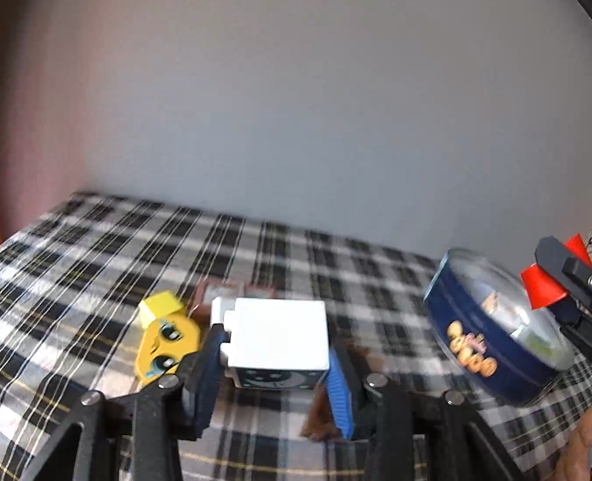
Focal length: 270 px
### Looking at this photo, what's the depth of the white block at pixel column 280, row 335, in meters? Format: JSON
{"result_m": 0.10}

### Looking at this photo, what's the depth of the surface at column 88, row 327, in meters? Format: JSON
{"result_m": 0.16}

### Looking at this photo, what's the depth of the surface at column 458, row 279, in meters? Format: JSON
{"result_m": 0.26}

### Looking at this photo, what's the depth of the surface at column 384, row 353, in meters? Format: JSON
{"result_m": 0.23}

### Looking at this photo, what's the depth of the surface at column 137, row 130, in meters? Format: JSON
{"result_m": 0.36}

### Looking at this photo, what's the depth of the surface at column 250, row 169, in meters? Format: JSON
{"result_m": 0.40}

